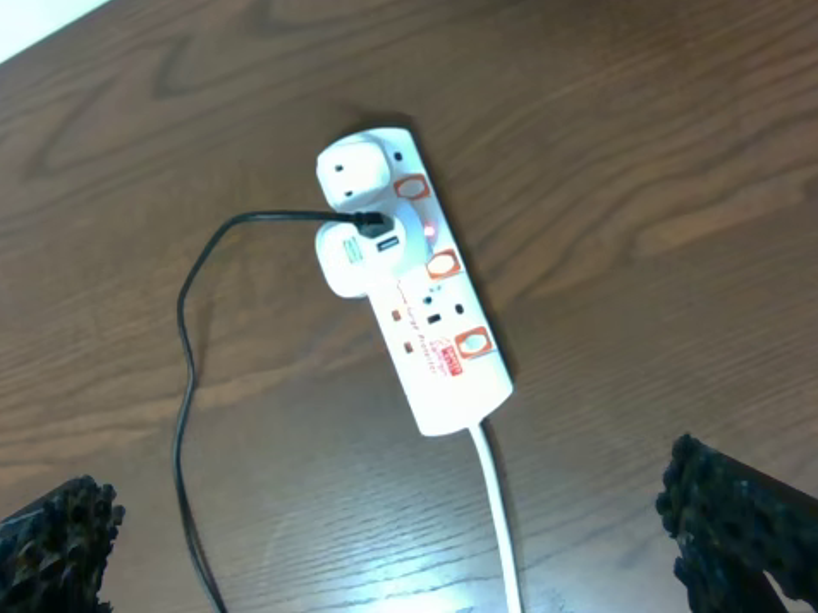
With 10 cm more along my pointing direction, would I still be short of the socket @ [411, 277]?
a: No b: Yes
b
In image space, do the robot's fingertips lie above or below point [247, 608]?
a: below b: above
b
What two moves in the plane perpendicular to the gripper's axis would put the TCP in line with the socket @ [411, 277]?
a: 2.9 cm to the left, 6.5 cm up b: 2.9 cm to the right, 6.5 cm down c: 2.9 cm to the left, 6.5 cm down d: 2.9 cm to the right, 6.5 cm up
b
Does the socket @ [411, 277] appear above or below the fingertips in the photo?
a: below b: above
b
